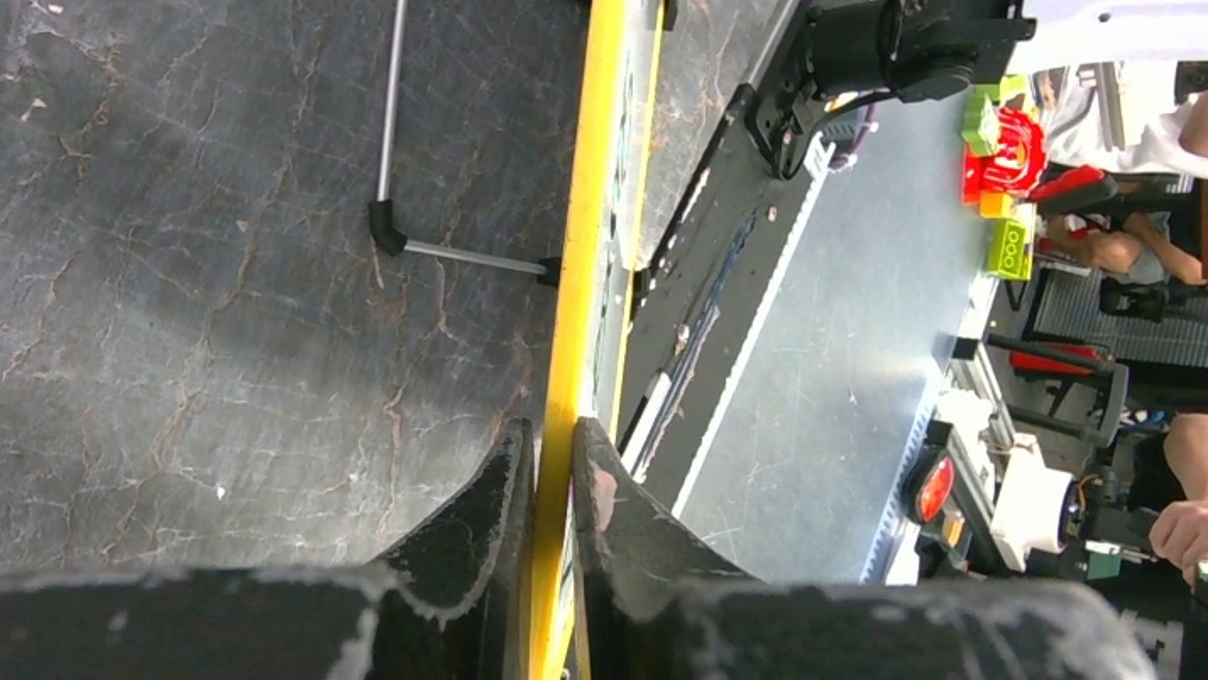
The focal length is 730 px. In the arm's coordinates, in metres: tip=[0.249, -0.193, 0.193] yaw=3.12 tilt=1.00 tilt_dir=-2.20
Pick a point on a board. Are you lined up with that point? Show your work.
Board: at (596, 259)
Going straight down, the gripper lands at: (241, 348)
Offset right in the picture ≈ -0.002 m
Offset up in the picture ≈ 0.035 m
Picture right, in the arm's axes = (cos(yaw), sin(yaw)) = (cos(3.12), sin(3.12)) = (-1.000, 0.022)
Picture up, in the arm's axes = (-sin(yaw), cos(yaw)) = (-0.022, -1.000)
Move = offset right · picture right + offset up · picture up = -0.002 · (-1.000, 0.022) + 0.035 · (-0.022, -1.000) = (0.001, -0.035) m
Goal = tip + move = (0.249, -0.193) + (0.001, -0.035) = (0.250, -0.228) m
Distance to move = √(0.001² + (-0.035)²) = 0.035 m
Lined up (within 0.02 m)? 0.035 ≥ 0.02, so no
